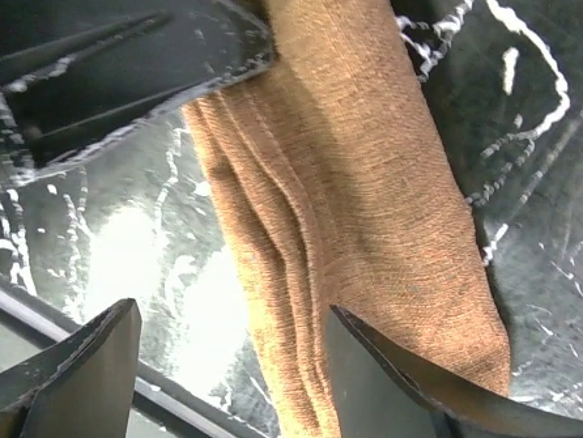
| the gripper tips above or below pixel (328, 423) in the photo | above |
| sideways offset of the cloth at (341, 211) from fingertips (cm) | 4 right |
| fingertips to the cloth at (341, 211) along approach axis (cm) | 4 |
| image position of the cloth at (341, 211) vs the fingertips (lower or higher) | higher |
